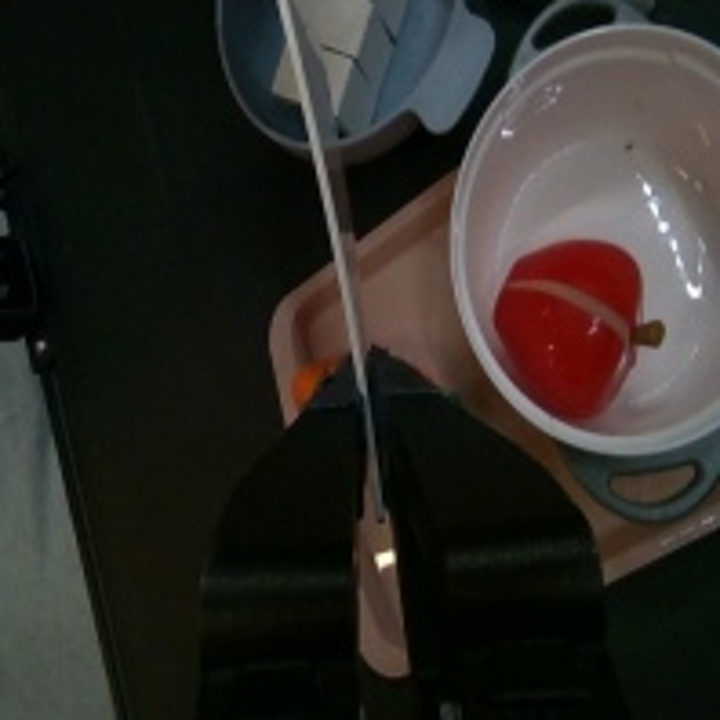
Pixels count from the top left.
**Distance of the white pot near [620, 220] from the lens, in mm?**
About 242 mm from the camera.

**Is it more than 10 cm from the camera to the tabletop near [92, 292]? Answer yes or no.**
Yes.

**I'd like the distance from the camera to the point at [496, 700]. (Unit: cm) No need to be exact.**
I'd say 7 cm.

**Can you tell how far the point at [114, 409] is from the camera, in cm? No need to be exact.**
Depth: 32 cm.

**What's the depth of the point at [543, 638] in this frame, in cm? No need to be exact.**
It's roughly 7 cm from the lens.

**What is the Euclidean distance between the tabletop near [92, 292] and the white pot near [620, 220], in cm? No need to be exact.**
Just about 28 cm.

